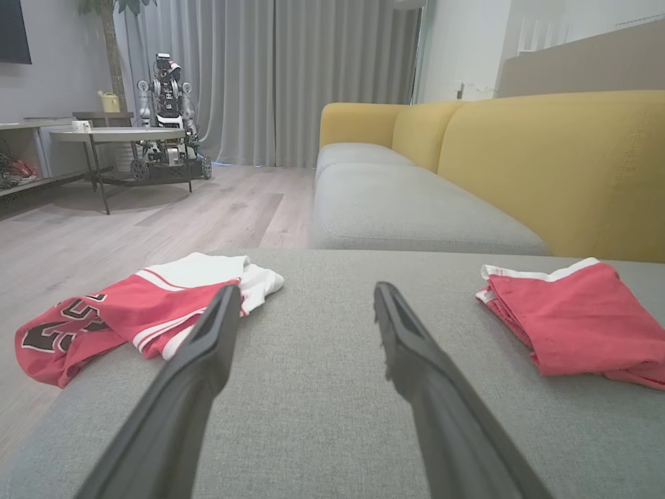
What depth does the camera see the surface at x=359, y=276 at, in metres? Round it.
It's 0.49m away.
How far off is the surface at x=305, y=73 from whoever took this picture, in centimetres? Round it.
324cm, roughly.
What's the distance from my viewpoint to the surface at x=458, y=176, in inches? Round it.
I'd say 55in.
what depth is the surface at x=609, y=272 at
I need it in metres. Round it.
0.38m from the camera.
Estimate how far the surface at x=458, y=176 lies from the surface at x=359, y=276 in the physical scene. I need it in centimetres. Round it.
Around 108cm.
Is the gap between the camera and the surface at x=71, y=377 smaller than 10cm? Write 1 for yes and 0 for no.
0
